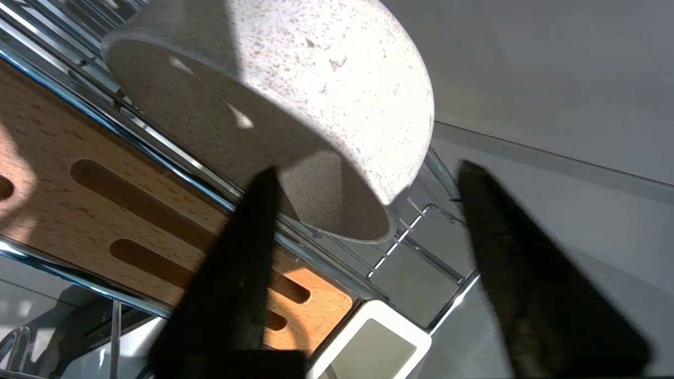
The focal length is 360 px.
Prompt: Range to the slotted wooden strip near (x=100, y=212) in centimeters?
Response: 12.0 centimetres

Prompt: Given the spot at pixel (x=153, y=276) and the spot at pixel (x=17, y=103), return the one farther from the camera.
Response: The spot at pixel (x=153, y=276)

Prompt: Distance of the spot at pixel (x=23, y=149) relative to the slotted wooden strip near (x=100, y=212) in centimeters?
Response: 2.7 centimetres

Prompt: How big is the depth gap between the spot at pixel (x=330, y=337) and the spot at pixel (x=23, y=149) in centimeters?
Response: 7.6 centimetres

Prompt: At what distance from the camera does the spot at pixel (x=55, y=252) appear in centimeters?
Response: 11.8 centimetres

Prompt: Distance from the spot at pixel (x=43, y=142) to the spot at pixel (x=296, y=268) in centimeters?
Response: 10.0 centimetres

Prompt: camera to the spot at pixel (x=296, y=268) distance pls
Give it in centimeters.
Response: 16.0 centimetres

Prompt: What distance is the spot at pixel (x=43, y=142) from the camera at in centimeters?
Response: 10.6 centimetres

